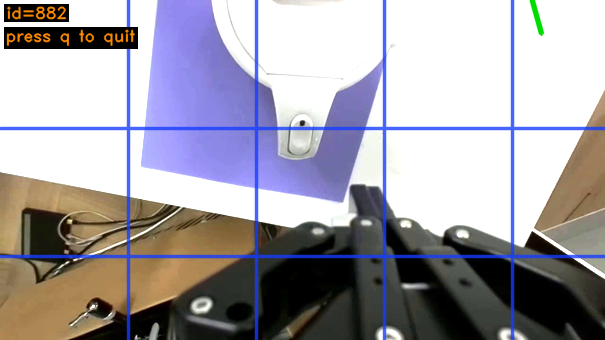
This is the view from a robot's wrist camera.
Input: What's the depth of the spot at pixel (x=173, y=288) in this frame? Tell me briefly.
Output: 30.8 in or so.
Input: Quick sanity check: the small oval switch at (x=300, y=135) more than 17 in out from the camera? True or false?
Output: false
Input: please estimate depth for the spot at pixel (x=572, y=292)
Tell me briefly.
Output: Around 3.7 in.
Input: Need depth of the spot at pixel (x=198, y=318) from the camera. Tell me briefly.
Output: The spot at pixel (x=198, y=318) sits about 3.2 in away.
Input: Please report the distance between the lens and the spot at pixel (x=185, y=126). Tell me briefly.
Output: Roughly 16.1 in.
